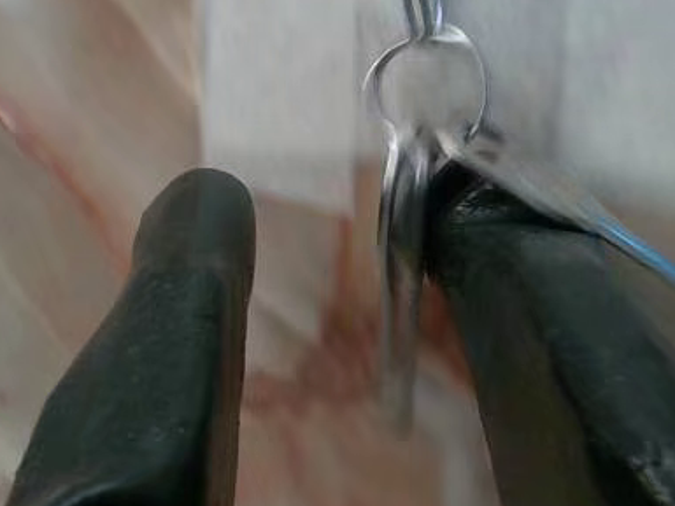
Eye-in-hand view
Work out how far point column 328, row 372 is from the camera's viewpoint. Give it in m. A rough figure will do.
0.14
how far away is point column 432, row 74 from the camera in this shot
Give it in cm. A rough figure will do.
11
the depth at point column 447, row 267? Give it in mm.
107
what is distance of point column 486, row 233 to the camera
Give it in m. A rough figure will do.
0.10
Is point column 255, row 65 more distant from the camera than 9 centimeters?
yes
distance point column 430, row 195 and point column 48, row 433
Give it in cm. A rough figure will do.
7
